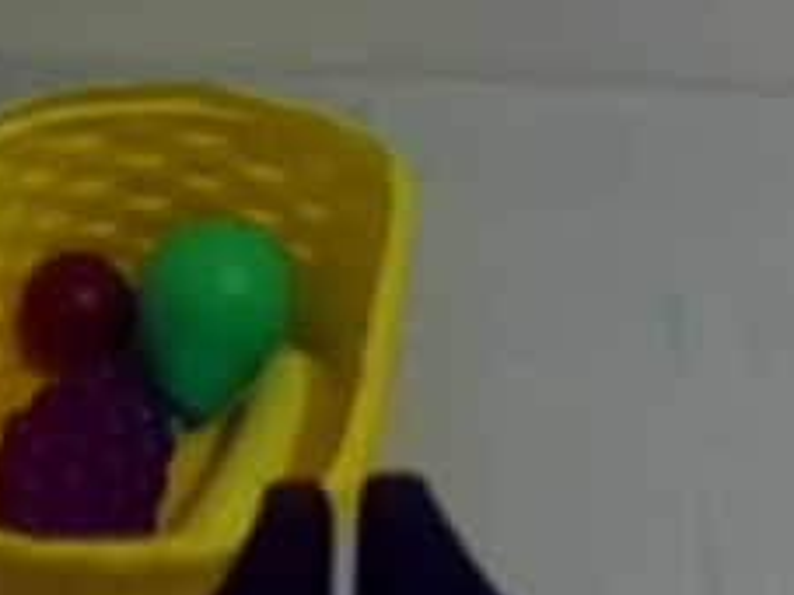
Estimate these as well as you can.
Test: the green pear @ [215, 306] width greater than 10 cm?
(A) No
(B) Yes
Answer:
A
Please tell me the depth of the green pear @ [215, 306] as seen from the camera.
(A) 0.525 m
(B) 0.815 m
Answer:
A
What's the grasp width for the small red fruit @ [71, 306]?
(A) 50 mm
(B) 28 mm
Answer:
A
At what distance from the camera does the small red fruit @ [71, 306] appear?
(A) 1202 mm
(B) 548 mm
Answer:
B
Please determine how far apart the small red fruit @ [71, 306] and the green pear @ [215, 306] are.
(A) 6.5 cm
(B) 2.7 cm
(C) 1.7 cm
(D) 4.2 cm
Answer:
A
